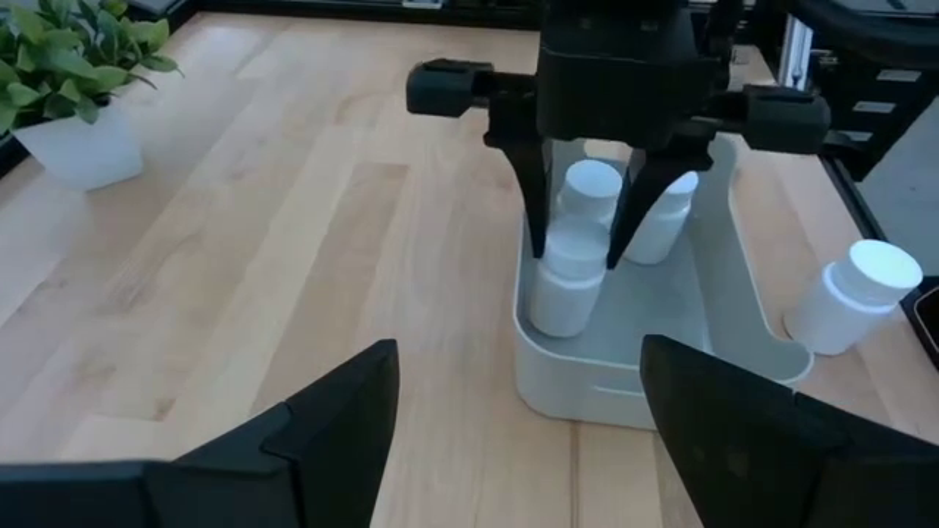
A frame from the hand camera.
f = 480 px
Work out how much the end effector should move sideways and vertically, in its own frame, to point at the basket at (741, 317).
right: 14.5 cm and down: 6.5 cm
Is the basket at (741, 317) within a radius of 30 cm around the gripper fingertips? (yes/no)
yes
